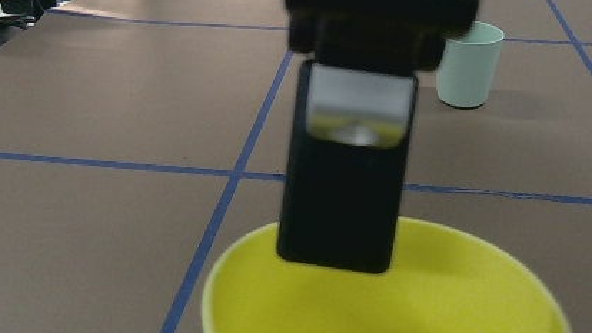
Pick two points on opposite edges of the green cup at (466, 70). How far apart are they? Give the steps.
Real span ≈ 10.6 cm
Opposite edges: (455, 106), (482, 22)
Span in pixels = sqrt((482 - 455)^2 + (106 - 22)^2) = 88 px
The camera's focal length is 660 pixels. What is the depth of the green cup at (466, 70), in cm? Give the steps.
Distance = focal length * real span / span in pixels = 660 * 10.6 / 88 = 79.5 cm
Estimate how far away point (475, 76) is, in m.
0.75
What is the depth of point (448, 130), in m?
0.72
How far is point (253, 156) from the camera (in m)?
0.67
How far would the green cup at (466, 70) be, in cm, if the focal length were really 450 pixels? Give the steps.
Distance = focal length * real span / span in pixels = 450 * 10.6 / 88 = 54.2 cm
